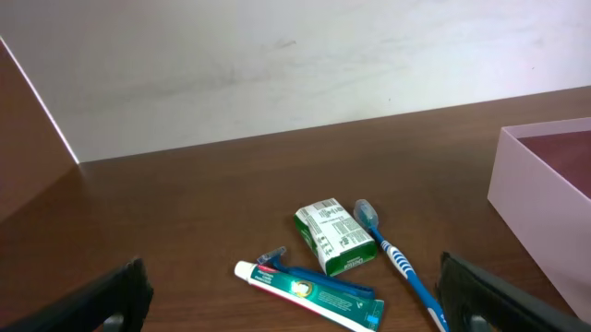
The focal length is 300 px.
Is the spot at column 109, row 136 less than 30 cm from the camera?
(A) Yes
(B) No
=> (B) No
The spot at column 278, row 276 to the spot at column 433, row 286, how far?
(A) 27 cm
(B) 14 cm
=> (B) 14 cm
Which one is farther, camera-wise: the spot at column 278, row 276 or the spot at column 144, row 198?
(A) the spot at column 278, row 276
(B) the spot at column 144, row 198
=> (B) the spot at column 144, row 198
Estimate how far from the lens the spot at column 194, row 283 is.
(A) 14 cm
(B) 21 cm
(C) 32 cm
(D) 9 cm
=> (C) 32 cm
